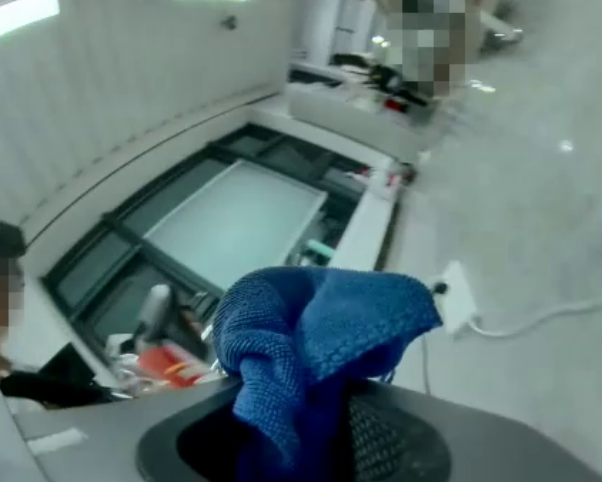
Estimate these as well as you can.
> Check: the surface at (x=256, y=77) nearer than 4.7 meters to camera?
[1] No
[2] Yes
2
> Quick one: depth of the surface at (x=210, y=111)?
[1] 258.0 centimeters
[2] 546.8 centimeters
1
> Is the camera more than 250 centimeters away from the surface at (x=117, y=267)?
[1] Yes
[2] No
2
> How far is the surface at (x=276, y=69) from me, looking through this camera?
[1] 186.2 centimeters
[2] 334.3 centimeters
2
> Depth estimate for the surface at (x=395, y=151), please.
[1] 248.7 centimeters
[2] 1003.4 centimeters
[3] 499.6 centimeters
1
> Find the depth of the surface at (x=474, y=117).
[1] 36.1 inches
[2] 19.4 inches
1
